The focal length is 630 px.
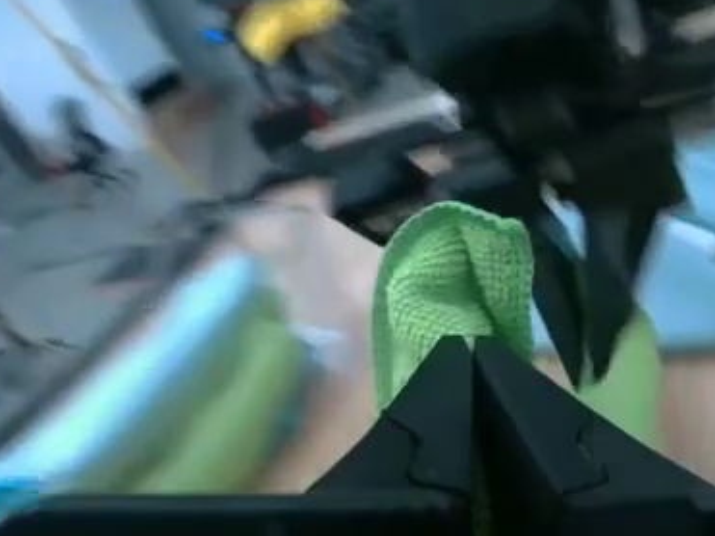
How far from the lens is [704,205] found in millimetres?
358

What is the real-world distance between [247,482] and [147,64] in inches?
202.84

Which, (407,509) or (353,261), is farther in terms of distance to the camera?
(353,261)

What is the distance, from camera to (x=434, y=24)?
0.596 feet

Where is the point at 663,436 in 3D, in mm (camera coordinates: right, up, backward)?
(136, -75, -266)

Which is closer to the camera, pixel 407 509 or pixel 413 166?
pixel 407 509

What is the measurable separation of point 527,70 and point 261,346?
0.261 meters

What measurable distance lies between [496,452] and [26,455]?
13.80 inches

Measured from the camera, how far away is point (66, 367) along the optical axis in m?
0.657

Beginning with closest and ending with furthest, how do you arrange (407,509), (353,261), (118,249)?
(407,509) < (353,261) < (118,249)

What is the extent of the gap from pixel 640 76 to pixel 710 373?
15.9 cm

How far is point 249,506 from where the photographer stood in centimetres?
3.6

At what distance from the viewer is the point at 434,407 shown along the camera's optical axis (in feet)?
0.251

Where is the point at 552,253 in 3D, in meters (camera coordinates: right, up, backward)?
(0.068, 0.005, -0.213)

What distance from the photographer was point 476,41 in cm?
17.7

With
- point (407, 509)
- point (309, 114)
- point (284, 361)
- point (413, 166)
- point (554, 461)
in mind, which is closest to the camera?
point (407, 509)

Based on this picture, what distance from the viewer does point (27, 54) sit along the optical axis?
15.615 feet

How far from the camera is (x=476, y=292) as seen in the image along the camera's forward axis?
123 millimetres

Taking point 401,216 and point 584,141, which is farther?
point 401,216

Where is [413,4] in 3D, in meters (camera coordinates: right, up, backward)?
(0.017, 0.079, -0.185)

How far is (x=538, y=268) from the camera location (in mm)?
211

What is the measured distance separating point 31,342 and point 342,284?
3.137m

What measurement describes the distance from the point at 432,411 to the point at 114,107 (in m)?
5.398
